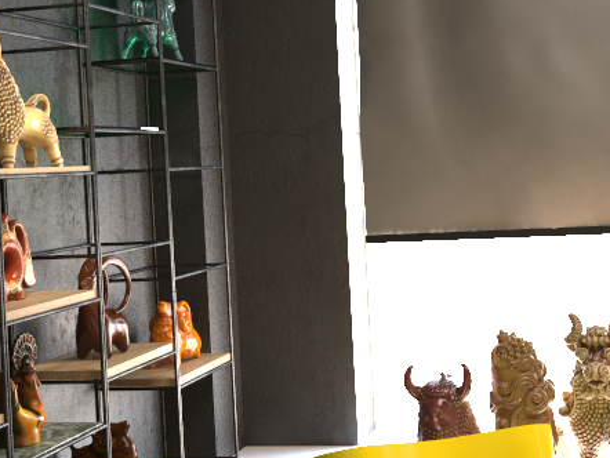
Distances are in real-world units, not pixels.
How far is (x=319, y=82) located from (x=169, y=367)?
3.88 feet

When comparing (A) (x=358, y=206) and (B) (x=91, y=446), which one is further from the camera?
(A) (x=358, y=206)

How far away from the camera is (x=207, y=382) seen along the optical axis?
4.35m

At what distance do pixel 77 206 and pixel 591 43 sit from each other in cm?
183

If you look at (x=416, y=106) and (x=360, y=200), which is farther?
(x=360, y=200)

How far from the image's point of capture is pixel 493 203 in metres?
4.34

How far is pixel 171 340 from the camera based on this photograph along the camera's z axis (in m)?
3.99

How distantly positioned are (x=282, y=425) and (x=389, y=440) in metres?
0.40

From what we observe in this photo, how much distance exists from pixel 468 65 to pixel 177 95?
1035 millimetres

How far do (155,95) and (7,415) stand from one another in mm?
1743

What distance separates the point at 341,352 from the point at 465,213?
0.69 m

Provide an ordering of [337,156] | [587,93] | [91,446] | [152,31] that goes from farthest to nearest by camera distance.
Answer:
[337,156] > [587,93] > [152,31] > [91,446]

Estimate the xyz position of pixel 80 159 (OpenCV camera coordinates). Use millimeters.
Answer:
(-688, -217, 3825)

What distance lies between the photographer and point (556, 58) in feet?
13.8

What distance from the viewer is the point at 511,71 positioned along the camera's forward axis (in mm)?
4246

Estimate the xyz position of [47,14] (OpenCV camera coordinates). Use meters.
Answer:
(-0.76, -0.64, 3.64)

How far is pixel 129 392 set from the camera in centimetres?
411

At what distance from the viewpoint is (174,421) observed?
4390 millimetres

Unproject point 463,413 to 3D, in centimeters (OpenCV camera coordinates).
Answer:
(49, 56, 375)

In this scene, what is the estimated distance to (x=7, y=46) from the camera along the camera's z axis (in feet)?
11.2

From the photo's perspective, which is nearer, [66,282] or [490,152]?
[66,282]

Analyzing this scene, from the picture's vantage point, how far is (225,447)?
4.44 metres

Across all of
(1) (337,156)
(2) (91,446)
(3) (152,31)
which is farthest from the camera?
(1) (337,156)
